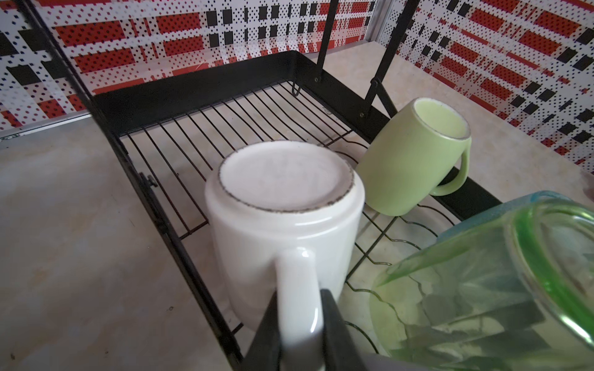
Depth of the tabletop @ x=64, y=225 from the viewer in inches?
Answer:
Roughly 8.0 inches
What's the z-distance of the pale green mug @ x=408, y=161 from the camera in inches?
Answer:
Roughly 7.7 inches
Depth reading at the white mug @ x=282, y=225 in inches?
Answer:
Roughly 3.1 inches
Say the depth of the dish rack @ x=192, y=93. I need it in inches.
Answer:
Roughly 10.7 inches
Compute the depth of the surface at x=265, y=40 in camera coordinates. I need it in inches.
Answer:
Roughly 18.3 inches
For my depth test, please say which of the surface at x=115, y=240 and the ribbed tumbler @ x=482, y=289 is the farther object.
Answer:
The surface at x=115, y=240
How much is the distance from the tabletop @ x=64, y=225 to the dish rack @ x=192, y=93 in inches?
Answer:
Roughly 7.3 inches
Could you tell me how far apart the pale green mug @ x=408, y=161 and the ribbed tumbler @ x=482, y=289 really are in inches?
Answer:
Roughly 4.7 inches
